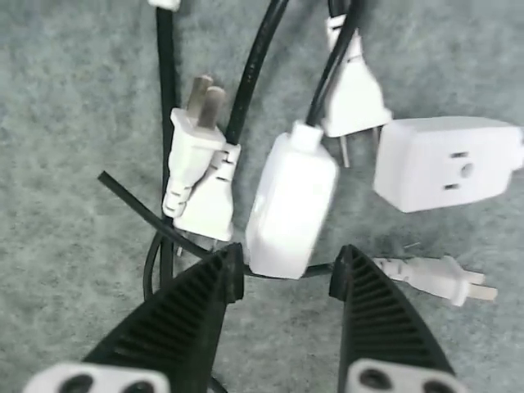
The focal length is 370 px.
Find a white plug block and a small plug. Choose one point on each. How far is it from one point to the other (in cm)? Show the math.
White plug block: at (291, 201), depth ≈ 13.0 cm
Small plug: at (433, 279), depth ≈ 17.3 cm
Offset in the image plane ≈ 7.8 cm
Depth offset = 17.3 - 13.0 = 4.3 cm
Total distance = √(offset in the image plane² + depth offset²) = √(7.8² + 4.3²) = 8.9 cm
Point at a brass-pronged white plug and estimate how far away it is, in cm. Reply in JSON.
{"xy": [198, 168], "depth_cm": 13.2}
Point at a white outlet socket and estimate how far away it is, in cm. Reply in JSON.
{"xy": [442, 160], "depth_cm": 12.8}
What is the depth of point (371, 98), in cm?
13.2
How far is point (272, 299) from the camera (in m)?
0.179
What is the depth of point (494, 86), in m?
0.132
